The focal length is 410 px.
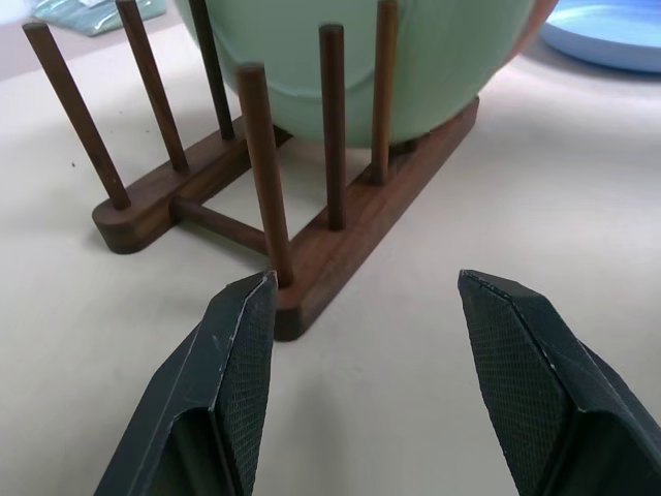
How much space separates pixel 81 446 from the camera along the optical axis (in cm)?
12.7

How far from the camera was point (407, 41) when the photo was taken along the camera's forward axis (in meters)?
0.15

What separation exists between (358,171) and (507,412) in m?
0.17

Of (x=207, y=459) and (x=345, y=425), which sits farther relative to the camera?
(x=345, y=425)

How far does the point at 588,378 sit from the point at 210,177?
7.64 inches

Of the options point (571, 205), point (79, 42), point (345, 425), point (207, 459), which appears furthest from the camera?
point (79, 42)

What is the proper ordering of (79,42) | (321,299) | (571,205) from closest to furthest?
(321,299), (571,205), (79,42)

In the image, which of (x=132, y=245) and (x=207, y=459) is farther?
(x=132, y=245)

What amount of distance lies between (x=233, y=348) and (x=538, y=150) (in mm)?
236

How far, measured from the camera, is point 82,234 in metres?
0.20

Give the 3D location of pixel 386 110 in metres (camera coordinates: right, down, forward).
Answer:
(0.023, -0.057, 0.166)

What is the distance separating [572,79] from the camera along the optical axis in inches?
12.22

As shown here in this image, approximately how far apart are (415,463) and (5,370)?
14.9 cm

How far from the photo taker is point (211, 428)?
59 millimetres

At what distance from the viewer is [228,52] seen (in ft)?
0.64

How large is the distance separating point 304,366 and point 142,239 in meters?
0.10

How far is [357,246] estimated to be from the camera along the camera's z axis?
170 millimetres

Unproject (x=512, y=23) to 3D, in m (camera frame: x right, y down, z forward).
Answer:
(0.069, -0.086, 0.153)

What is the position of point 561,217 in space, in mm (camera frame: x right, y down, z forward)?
(113, -15, 198)

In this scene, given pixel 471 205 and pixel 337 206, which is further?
pixel 471 205

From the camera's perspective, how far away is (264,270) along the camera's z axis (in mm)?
182

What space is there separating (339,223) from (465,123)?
130 mm

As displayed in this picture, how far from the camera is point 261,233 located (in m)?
0.18
